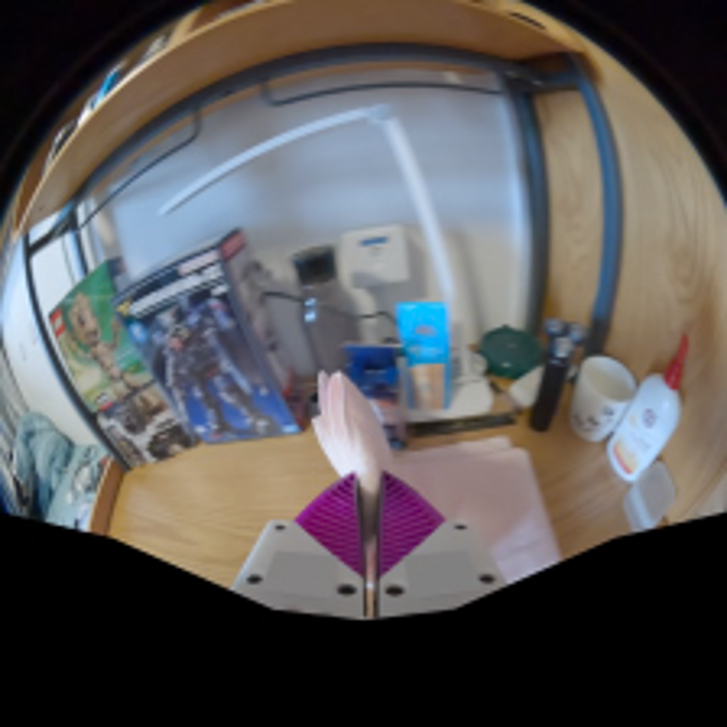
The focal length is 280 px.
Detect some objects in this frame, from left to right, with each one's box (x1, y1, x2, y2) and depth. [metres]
- blue model kit box: [117, 230, 302, 445]; 0.297 m
- white desk lamp: [159, 104, 493, 422]; 0.401 m
- blue small box: [344, 344, 406, 451]; 0.348 m
- pink cloth: [393, 441, 561, 584]; 0.285 m
- dark green round container: [480, 325, 542, 380]; 0.443 m
- black cylindrical bottle: [529, 338, 574, 432]; 0.259 m

